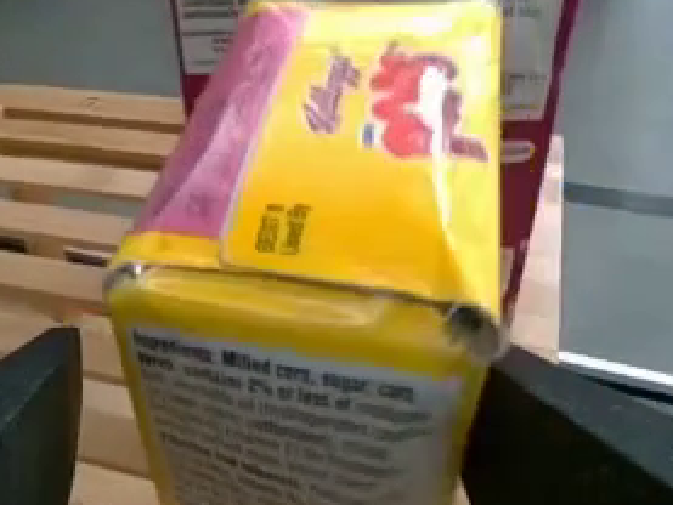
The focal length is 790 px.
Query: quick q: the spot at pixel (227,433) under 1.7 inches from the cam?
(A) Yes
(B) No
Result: (B) No
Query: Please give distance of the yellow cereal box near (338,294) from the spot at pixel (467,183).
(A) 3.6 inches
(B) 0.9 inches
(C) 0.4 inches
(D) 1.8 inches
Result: (B) 0.9 inches
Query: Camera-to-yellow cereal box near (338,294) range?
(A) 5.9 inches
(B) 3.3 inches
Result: (B) 3.3 inches
